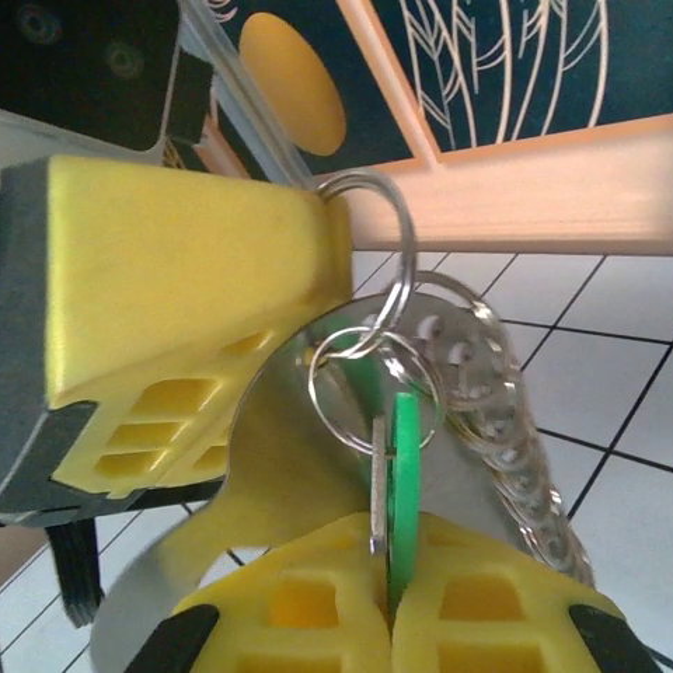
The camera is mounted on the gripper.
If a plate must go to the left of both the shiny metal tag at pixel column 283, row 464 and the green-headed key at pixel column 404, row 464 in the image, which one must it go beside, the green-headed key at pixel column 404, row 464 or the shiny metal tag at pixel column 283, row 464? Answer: the shiny metal tag
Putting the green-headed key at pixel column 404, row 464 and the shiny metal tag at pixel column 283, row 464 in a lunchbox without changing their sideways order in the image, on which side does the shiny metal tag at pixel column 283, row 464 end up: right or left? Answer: left
